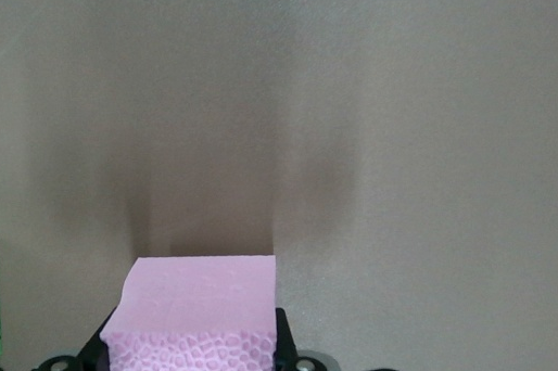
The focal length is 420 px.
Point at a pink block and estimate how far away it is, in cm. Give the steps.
Pixel: (190, 333)
Edge pixels: (109, 349), (274, 347)
Apparent size = √((274 - 109)² + (349 - 347)²) = 165 px
Actual size ≈ 5.1 cm
Distance = focal length · actual size / apparent size = 420 · 5.1 / 165 = 13.0 cm
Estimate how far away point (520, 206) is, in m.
0.177
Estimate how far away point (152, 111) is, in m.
0.184
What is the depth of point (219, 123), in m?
0.183
